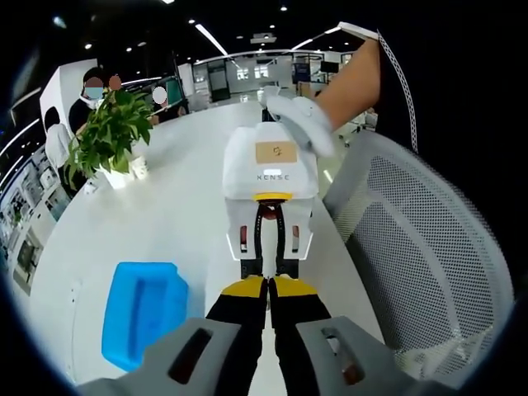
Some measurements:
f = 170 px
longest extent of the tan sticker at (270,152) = 3.4 cm.
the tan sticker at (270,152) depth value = 14.0 cm.
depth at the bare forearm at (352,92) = 20.3 cm.
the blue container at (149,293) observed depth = 19.9 cm.
